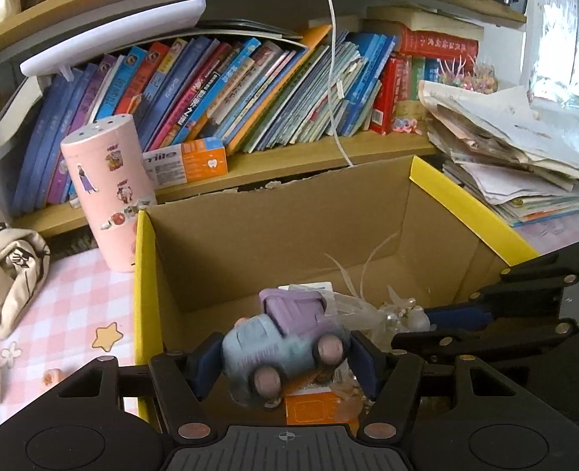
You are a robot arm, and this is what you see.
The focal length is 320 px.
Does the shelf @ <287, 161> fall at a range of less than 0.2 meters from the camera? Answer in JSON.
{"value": false}
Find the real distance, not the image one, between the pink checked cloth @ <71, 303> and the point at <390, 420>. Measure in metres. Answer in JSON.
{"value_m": 0.357}
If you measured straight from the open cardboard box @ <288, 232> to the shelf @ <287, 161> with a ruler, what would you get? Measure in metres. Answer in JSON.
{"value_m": 0.207}
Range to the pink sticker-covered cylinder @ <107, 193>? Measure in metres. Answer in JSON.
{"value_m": 0.269}
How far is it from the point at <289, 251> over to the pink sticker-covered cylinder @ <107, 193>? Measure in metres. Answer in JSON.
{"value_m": 0.185}
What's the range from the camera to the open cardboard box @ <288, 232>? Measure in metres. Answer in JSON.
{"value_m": 0.264}
